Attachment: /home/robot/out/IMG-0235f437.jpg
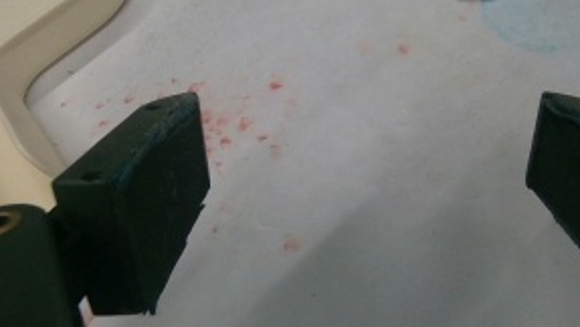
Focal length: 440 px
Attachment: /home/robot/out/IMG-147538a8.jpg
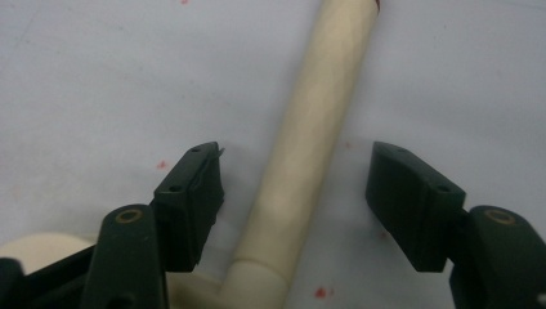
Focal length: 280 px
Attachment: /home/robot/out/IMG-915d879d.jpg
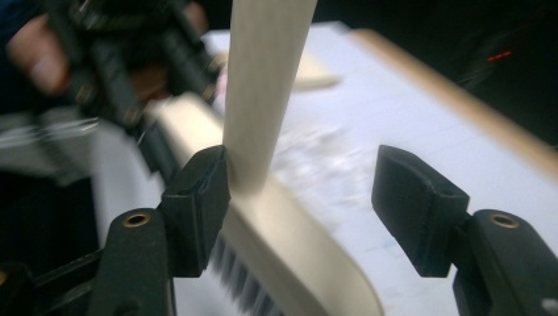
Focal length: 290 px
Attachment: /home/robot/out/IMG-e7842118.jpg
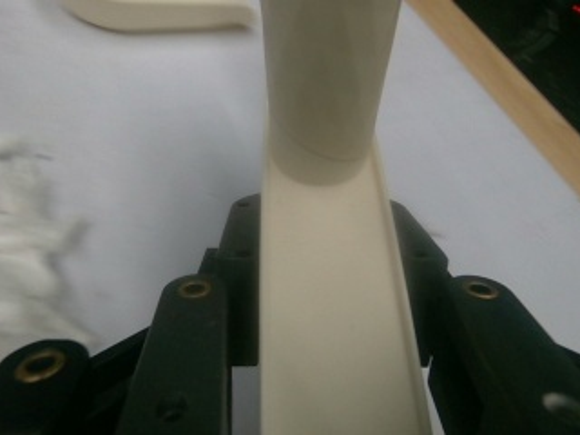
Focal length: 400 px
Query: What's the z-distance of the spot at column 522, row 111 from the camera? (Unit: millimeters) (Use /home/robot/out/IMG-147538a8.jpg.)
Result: 118 mm.
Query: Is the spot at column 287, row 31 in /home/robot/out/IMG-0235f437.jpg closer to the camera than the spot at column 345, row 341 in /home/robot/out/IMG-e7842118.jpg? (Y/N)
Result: N.
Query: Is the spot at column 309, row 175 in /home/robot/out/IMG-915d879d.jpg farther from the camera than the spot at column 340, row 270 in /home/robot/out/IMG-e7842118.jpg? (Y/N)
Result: Y.
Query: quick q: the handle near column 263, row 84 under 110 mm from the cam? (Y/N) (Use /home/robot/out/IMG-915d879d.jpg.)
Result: Y.
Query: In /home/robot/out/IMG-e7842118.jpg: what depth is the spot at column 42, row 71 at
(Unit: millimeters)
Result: 174 mm.
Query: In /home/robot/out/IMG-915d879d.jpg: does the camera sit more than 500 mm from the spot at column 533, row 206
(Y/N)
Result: N.
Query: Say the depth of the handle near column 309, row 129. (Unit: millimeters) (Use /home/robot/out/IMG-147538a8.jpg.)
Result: 103 mm.
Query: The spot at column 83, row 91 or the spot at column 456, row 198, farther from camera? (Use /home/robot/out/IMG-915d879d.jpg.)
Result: The spot at column 83, row 91.
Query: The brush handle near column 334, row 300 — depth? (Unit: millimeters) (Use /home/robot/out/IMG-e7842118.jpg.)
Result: 76 mm.
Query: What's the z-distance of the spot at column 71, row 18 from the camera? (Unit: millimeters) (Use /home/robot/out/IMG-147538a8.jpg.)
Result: 133 mm.
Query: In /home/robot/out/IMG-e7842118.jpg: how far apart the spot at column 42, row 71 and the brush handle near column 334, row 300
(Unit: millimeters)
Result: 176 mm.
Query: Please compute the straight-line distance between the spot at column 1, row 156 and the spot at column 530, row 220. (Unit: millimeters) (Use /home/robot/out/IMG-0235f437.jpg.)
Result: 175 mm.
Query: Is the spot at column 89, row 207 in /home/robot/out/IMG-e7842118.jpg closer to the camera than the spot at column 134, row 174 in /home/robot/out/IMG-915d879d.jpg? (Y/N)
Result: Y.
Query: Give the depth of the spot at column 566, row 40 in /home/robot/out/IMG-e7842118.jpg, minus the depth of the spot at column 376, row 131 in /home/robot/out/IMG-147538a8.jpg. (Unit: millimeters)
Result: 1362 mm.
